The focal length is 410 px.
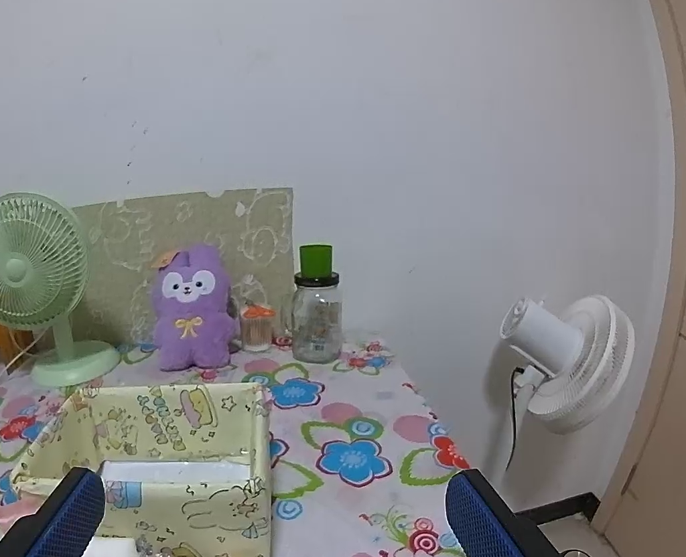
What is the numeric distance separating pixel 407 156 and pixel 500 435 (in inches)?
27.71

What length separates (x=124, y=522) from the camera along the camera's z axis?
21.7 centimetres

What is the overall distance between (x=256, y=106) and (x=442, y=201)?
393mm

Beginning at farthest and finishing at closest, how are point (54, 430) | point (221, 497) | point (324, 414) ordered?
point (324, 414) > point (54, 430) > point (221, 497)

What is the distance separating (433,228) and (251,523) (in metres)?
0.673

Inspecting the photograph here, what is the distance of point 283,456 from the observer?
0.410 m

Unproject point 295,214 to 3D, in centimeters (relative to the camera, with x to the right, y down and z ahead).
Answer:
(-8.4, -11.8, 75.2)

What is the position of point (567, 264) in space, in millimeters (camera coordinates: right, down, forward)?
(539, -55, 891)

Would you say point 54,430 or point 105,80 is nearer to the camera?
point 54,430

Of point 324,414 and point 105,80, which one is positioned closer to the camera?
point 324,414

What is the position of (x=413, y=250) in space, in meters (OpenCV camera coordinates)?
(0.138, -0.057, 0.809)

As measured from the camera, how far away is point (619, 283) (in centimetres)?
93.8

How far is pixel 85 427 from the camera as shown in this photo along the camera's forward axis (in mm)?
329

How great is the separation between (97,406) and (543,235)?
0.904m

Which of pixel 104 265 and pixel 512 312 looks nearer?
pixel 104 265

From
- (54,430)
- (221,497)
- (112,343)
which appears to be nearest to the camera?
(221,497)

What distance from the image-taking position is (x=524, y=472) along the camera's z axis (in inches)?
40.80

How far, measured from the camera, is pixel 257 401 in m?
0.343

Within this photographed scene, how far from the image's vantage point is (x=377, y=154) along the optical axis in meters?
0.760

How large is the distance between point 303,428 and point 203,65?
2.111 feet

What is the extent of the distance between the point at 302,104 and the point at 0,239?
21.76 inches

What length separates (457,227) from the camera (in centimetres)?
81.8

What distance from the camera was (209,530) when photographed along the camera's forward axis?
9.07 inches
